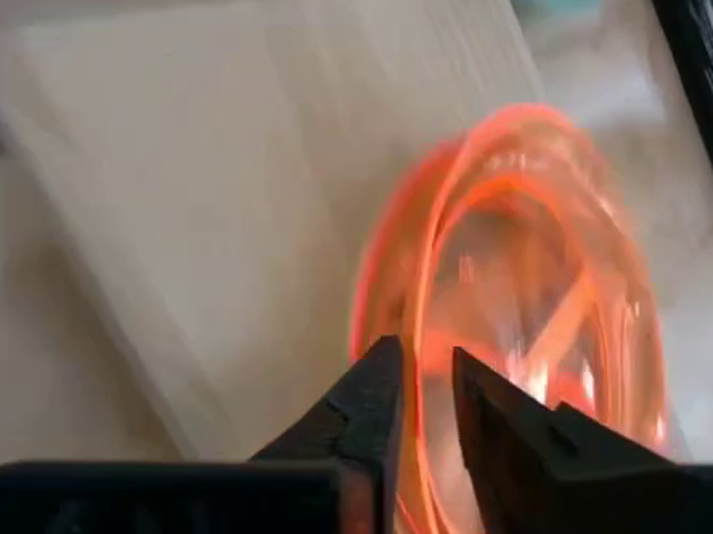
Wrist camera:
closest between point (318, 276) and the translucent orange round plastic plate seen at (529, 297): Point (318, 276).
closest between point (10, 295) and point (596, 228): Point (10, 295).
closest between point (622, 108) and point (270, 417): Point (270, 417).
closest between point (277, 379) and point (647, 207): Point (277, 379).
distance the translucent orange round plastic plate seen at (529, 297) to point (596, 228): 4 centimeters.
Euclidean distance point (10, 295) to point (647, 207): 39 centimeters.
